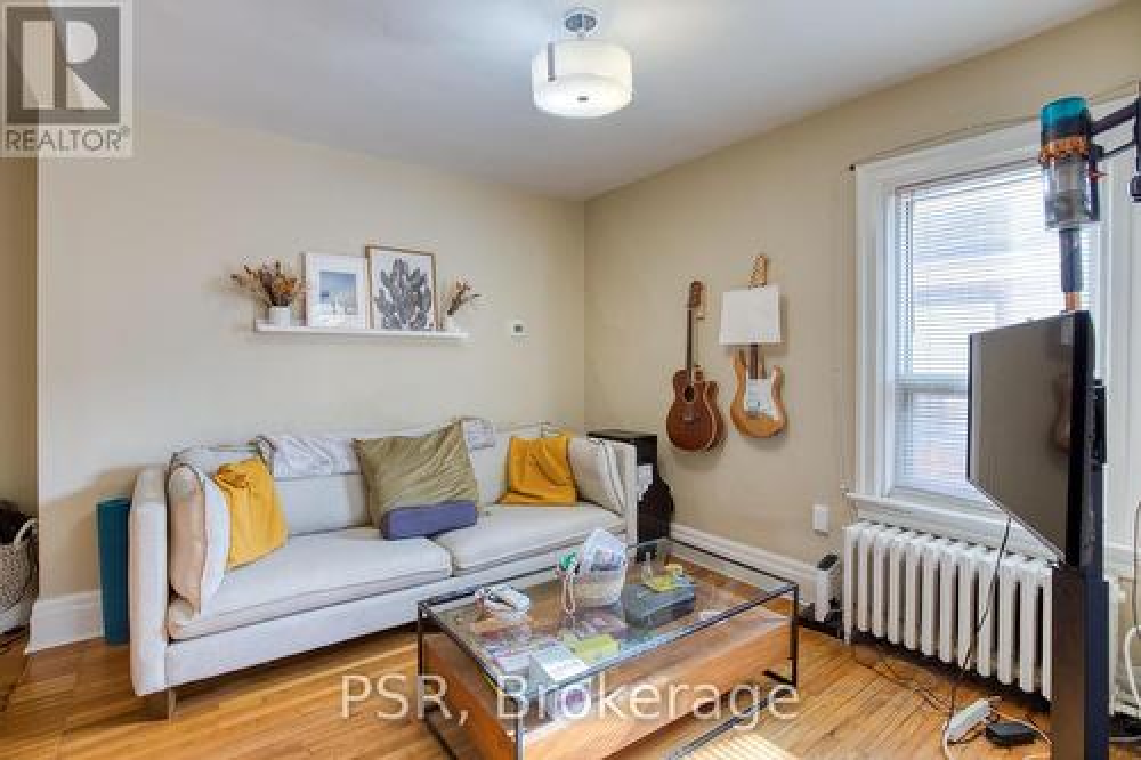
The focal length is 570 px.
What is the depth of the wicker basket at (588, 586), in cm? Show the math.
Edges: (560, 592), (623, 587)
Real span across the view ~ 21.3 cm
Span in the image = sqrt((623 - 560)**2 + (592 - 587)**2) = 63 px
Depth = focal length * real span / span in the image = 570 * 21.3 / 63 = 192.7 cm
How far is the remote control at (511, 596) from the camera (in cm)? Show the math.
Edges: (487, 588), (531, 606)
Real span across the view ~ 15.8 cm
Span in the image = sqrt((531 - 487)**2 + (606 - 588)**2) = 48 px
Depth = focal length * real span / span in the image = 570 * 15.8 / 48 = 187.6 cm
